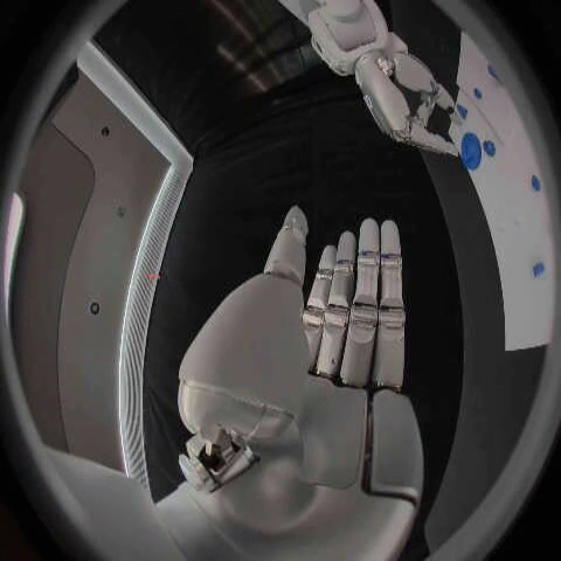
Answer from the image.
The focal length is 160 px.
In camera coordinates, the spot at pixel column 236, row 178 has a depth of 107.1 cm.
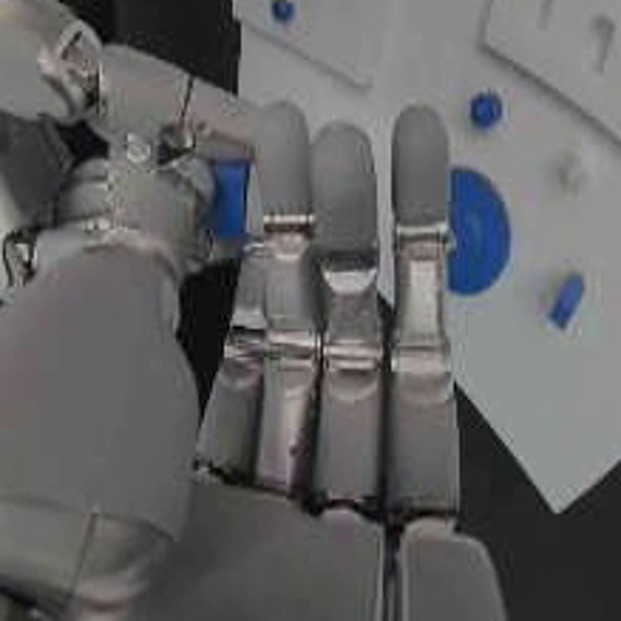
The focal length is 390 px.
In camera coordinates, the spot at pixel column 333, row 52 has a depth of 22.8 cm.
